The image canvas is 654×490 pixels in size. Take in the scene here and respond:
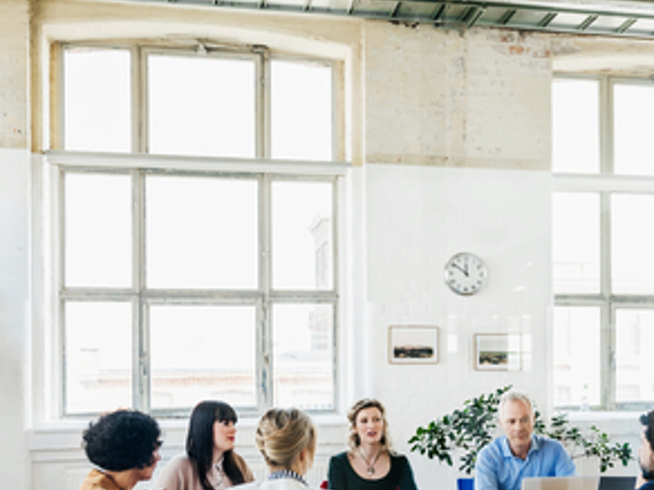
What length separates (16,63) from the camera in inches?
254

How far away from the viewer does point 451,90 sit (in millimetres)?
6790

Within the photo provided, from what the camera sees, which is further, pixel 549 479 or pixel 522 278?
pixel 522 278

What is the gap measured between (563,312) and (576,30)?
7.16 ft

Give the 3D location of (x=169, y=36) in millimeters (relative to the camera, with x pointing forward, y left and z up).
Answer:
(6958, 1132, 1513)

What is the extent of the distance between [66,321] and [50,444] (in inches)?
35.4

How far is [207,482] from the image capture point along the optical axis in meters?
4.42

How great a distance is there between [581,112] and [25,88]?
414 cm

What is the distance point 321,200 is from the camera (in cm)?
706

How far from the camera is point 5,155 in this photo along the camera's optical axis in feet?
21.0

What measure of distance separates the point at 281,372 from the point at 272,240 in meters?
0.98

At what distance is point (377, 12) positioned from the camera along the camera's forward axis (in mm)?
6604

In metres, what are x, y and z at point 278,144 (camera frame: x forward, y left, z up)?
(7.02, 0.35, 0.75)

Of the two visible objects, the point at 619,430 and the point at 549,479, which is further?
the point at 619,430

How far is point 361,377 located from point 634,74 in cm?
333

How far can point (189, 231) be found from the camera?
6.93 meters

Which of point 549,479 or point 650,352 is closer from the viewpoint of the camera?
point 549,479

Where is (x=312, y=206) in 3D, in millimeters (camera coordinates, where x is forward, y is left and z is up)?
(7063, 100, 285)

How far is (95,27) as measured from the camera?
6.71 meters

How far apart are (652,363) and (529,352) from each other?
1.26 meters

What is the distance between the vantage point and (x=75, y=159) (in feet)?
21.7
